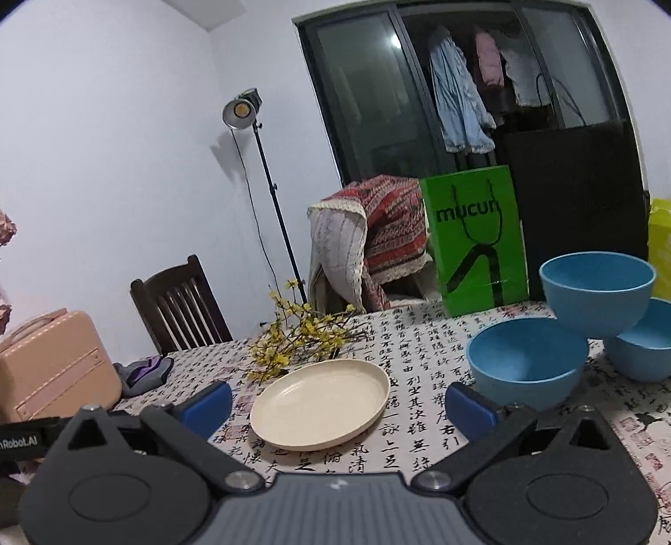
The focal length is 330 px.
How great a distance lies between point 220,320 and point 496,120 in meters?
2.647

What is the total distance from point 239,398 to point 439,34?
2.960m

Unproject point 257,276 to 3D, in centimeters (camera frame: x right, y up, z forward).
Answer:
(-47.4, -2.1, 196.4)

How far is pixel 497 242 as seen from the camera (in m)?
0.569

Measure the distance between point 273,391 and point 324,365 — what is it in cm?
9.4

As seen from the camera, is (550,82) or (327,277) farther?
(550,82)

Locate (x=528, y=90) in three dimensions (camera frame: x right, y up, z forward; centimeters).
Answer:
(169.8, 169.9, 222.3)

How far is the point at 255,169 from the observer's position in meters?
1.905

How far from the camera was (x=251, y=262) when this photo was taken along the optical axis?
1.928 metres

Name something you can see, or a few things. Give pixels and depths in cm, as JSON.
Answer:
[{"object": "calligraphy-print tablecloth", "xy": [427, 363], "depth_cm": 48.2}]

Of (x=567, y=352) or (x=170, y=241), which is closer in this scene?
(x=567, y=352)

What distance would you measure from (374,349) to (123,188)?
104.4cm

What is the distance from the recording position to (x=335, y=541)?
3.6 cm

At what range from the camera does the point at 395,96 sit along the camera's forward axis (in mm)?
1918

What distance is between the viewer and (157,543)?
30 millimetres

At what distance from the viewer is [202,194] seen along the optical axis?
1.533m

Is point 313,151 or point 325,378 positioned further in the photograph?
point 313,151

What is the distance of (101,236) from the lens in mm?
853
